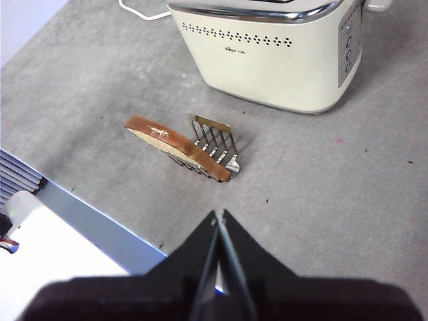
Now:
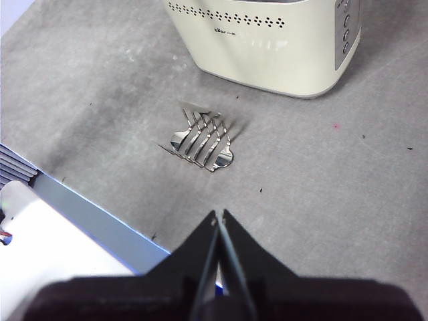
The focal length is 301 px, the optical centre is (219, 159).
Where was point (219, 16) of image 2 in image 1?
[230, 36]
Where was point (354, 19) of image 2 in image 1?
[356, 41]
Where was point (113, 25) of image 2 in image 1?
[124, 44]
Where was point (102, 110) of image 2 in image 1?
[113, 124]
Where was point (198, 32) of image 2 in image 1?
[209, 51]
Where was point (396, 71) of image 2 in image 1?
[395, 90]
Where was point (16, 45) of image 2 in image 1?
[29, 61]
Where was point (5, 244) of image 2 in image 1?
[10, 252]
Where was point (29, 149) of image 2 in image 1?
[39, 160]
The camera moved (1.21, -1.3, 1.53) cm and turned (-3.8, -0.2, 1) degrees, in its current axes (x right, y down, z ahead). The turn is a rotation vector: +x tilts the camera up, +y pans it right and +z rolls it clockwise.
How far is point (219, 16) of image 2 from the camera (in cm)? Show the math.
Match in image 1: (230, 36)
Lens distortion: small
Corrected for the turn = (230, 36) rotated by (3.8, 0.2, -1) degrees = (229, 12)
Disparity in x = 229 − 219 = 10 px
Pixels from centre = 229 − 219 = 10 px
Depth = (focal length × move right − pixels from centre × move ahead) ÷ disparity = (301 × 1.21 − 10 × 1.53) ÷ 10 = (364.21 − 15.3) ÷ 10 = 348.91 ÷ 10 = 34.9 cm
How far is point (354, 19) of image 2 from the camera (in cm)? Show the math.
Match in image 1: (356, 41)
Lens distortion: small
Corrected for the turn = (356, 41) rotated by (3.8, 0.2, -1) degrees = (359, 15)
Disparity in x = 359 − 354 = 5 px, too small to triangulate
Estimated depth ≈ 36.8 cm
